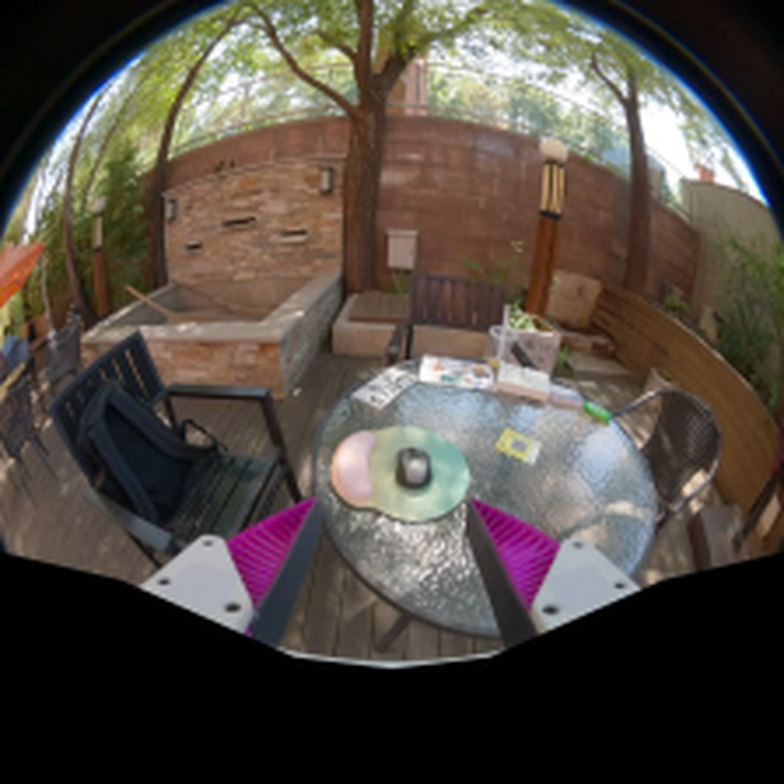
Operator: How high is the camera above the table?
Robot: 40.9 centimeters
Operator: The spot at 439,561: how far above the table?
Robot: 0.0 centimeters
